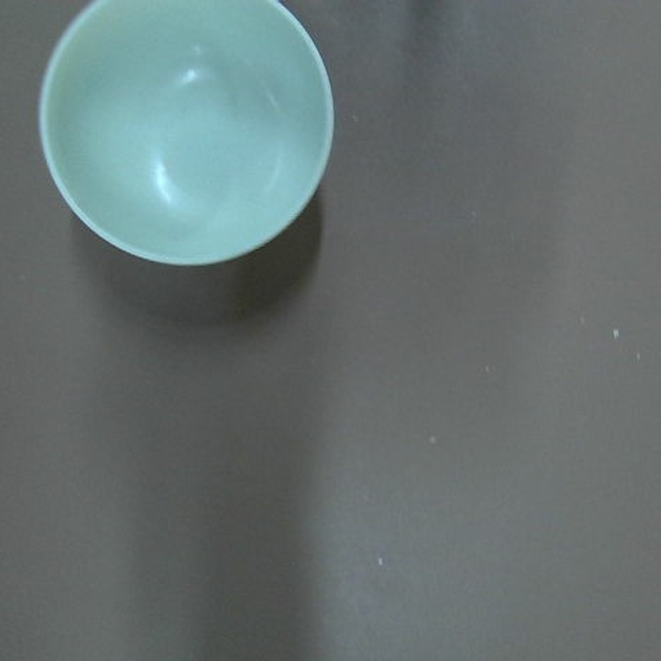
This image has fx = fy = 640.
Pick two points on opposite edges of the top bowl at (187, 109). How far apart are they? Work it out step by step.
Physical size ~ 13.5 cm
Edges: (40, 132), (331, 132)
Size in pixels = 331 - 40 = 291 px
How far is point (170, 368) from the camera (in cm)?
34.9
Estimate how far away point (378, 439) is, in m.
0.349
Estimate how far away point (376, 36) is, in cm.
35.0
